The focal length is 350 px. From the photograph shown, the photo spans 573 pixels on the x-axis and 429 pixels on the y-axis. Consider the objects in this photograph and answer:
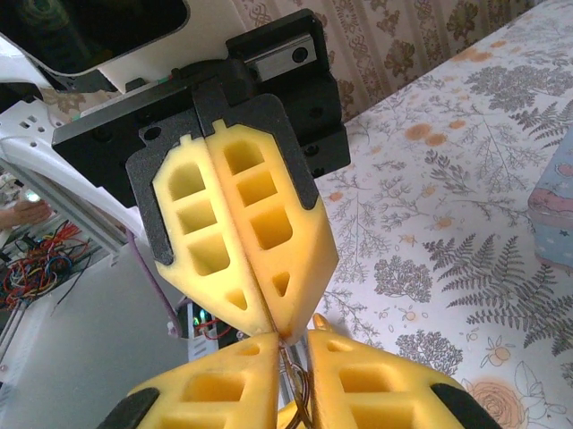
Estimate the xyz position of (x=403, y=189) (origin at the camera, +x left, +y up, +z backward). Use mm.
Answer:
(-152, 34, -466)

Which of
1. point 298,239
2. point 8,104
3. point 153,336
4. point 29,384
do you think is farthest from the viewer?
point 29,384

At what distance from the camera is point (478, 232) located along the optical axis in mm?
368

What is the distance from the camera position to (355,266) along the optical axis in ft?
1.359

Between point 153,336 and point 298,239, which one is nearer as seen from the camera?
point 298,239

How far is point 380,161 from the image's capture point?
52.9 cm

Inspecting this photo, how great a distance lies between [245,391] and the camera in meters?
0.062

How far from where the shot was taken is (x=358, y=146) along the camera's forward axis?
585 mm

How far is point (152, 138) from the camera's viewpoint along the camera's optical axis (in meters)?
0.120

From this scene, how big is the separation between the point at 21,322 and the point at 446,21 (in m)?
1.069

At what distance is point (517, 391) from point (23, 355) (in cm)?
76.7

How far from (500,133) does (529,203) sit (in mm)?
213

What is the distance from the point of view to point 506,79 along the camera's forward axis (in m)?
0.521

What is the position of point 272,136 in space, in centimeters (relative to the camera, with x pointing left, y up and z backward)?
(0.5, 2.3, -10.5)

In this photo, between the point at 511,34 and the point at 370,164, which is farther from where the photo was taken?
the point at 511,34

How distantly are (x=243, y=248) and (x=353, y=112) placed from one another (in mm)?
694

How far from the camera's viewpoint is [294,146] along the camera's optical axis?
0.103 meters

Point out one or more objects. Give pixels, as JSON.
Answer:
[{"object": "key", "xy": [297, 393]}]
